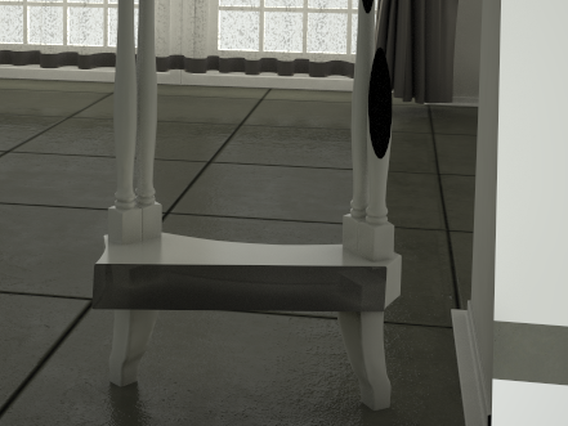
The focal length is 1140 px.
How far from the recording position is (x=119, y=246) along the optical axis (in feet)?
5.08

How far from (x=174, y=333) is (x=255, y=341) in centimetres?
13

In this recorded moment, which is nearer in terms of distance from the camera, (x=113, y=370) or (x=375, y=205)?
(x=375, y=205)

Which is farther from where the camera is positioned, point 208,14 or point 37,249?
point 208,14

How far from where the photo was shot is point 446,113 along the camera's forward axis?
407 centimetres

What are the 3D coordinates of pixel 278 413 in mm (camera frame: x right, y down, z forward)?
(-9, 264, 1573)

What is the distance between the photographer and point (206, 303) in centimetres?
151

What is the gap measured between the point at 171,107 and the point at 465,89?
1.09 metres

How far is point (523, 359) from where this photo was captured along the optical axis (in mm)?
1983

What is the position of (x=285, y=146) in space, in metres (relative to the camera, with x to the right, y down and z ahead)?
(0.00, -0.20, 3.40)

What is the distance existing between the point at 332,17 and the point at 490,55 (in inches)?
101

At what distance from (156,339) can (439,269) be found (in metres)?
0.66

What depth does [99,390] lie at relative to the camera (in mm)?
1614

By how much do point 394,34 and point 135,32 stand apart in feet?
3.35

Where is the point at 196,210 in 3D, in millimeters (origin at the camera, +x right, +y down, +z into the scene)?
(-200, -5, 2617)

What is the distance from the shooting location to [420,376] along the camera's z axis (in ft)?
5.65

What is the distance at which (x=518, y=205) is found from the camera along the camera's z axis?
75.7 inches

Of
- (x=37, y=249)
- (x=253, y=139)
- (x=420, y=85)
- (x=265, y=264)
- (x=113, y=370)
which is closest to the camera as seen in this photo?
(x=265, y=264)

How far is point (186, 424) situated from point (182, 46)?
2.95m

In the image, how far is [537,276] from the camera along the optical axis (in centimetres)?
195

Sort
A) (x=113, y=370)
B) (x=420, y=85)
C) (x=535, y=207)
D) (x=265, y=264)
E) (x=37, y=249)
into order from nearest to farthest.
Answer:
(x=265, y=264), (x=113, y=370), (x=535, y=207), (x=37, y=249), (x=420, y=85)

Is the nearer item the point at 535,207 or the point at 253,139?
the point at 535,207

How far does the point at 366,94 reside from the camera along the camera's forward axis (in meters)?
1.51
